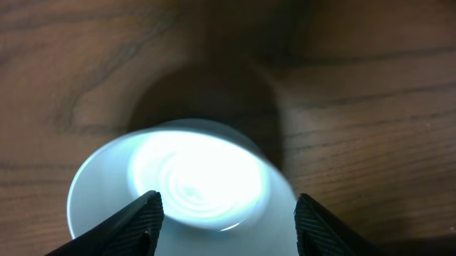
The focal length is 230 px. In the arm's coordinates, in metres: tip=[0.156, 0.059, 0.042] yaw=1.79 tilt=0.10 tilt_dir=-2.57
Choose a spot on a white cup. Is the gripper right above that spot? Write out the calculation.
White cup: at (187, 158)
Going straight down, the gripper lands at: (229, 155)
Gap right in the image ~ -0.026 m
Gap up in the image ~ -0.003 m
Image right, in the arm's axes = (cos(yaw), sin(yaw)) = (cos(1.79), sin(1.79)) = (-0.217, 0.976)
Image up, in the arm's axes = (-sin(yaw), cos(yaw)) = (-0.976, -0.217)
Move = gap right * image right + gap up * image up = -0.026 * (-0.217, 0.976) + (-0.003) * (-0.976, -0.217) = (0.009, -0.025) m
Goal = tip + move = (0.156, 0.059) + (0.009, -0.025) = (0.165, 0.034) m
Length of the move = sqrt(0.009**2 + (-0.025)**2) = 0.027 m
Lined up (within 0.02 m)? 0.027 >= 0.02, so no
